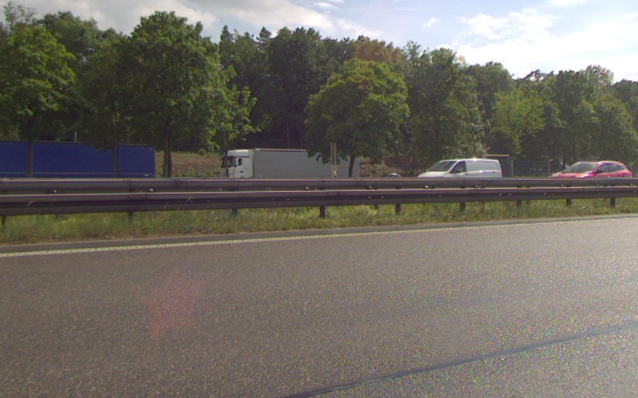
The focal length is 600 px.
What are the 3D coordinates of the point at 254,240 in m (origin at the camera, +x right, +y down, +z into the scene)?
(-1.01, 0.61, 9.24)

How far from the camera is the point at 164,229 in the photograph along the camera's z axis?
10.2 m

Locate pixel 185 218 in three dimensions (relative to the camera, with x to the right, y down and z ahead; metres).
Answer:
(-2.37, 0.33, 10.55)

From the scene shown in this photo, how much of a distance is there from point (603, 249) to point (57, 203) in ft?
28.3

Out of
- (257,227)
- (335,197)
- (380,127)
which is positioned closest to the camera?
(257,227)

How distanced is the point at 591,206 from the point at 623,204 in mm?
1401

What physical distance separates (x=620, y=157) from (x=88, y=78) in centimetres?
5431

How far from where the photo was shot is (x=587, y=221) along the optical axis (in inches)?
527

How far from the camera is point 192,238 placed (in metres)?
10.4

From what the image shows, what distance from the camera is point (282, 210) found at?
46.0 ft

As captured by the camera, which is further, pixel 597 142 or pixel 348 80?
pixel 597 142

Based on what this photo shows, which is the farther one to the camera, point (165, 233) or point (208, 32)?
point (208, 32)

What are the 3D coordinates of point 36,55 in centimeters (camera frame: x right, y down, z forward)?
(-1585, -772, 3262)

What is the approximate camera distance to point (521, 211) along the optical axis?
14.8 m

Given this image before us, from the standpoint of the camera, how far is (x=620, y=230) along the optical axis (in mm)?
11763

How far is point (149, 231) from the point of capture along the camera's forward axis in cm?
993

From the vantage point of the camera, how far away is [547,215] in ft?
49.9

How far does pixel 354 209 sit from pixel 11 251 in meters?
6.45

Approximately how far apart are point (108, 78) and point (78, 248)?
32.7 metres

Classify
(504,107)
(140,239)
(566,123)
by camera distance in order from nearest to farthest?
(140,239) → (504,107) → (566,123)

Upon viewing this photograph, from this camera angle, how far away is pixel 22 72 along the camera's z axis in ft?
114

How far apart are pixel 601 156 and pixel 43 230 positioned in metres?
65.6

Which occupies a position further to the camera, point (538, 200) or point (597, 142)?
point (597, 142)
